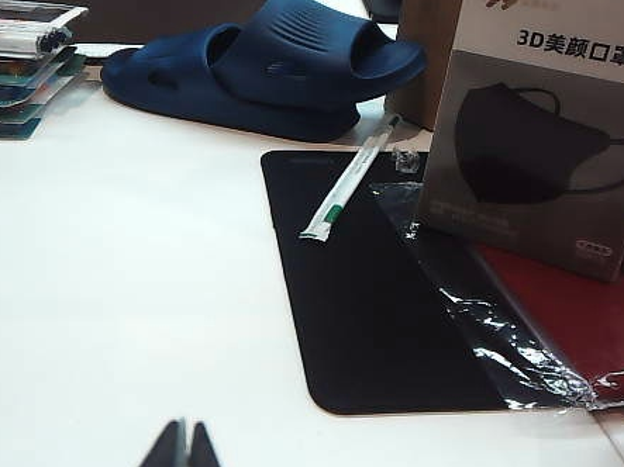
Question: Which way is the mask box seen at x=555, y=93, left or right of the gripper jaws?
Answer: right

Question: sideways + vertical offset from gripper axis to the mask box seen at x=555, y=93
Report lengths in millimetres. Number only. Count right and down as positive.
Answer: (176, 60)

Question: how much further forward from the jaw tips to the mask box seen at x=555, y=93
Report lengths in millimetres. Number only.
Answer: 275

